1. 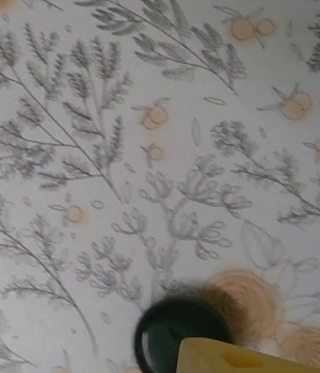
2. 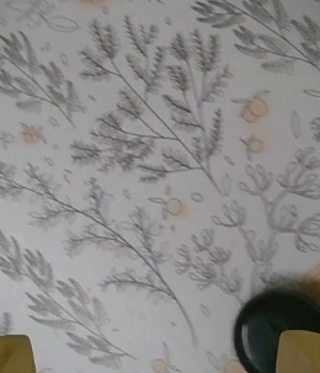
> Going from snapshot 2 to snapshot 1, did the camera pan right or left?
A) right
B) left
A)
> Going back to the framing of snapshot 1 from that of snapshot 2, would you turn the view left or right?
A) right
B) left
A)
